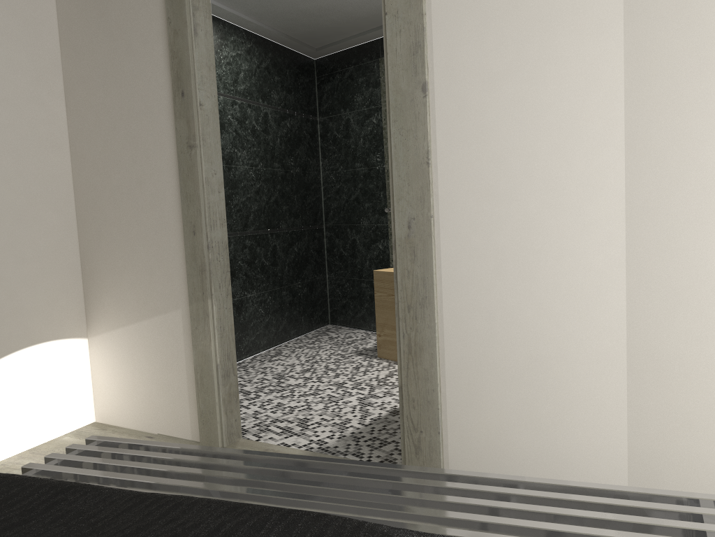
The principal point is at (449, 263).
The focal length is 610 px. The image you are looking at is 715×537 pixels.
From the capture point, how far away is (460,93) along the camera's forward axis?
245 cm

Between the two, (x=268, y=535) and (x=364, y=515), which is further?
(x=364, y=515)

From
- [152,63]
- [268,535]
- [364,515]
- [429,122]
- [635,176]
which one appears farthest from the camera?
[152,63]

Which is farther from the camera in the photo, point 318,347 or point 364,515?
point 318,347

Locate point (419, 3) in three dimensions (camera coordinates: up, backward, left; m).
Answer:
(1.05, -2.46, 0.12)

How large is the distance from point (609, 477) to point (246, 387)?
9.27ft

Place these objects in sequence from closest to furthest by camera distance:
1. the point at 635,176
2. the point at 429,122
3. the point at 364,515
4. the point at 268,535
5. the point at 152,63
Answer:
the point at 268,535
the point at 364,515
the point at 635,176
the point at 429,122
the point at 152,63

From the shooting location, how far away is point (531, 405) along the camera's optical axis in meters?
2.50

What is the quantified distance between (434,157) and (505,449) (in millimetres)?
1248

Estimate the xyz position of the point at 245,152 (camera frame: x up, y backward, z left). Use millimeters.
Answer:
(947, -5207, 1736)

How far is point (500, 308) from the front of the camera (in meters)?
2.50

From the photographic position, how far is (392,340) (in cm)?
493

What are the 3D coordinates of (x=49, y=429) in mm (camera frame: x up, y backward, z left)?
(-934, -3444, 2258)

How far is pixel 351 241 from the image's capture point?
623cm

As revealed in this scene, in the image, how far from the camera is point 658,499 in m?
1.41

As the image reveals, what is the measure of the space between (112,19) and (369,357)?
2.99 metres

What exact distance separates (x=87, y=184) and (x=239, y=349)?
1.98 meters

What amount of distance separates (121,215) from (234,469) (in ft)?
7.63

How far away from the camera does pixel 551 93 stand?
235 centimetres

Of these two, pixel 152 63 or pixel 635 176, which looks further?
pixel 152 63

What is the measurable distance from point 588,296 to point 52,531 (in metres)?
1.89

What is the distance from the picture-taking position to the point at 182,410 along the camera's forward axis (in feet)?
11.1

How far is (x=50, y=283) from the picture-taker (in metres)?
3.46
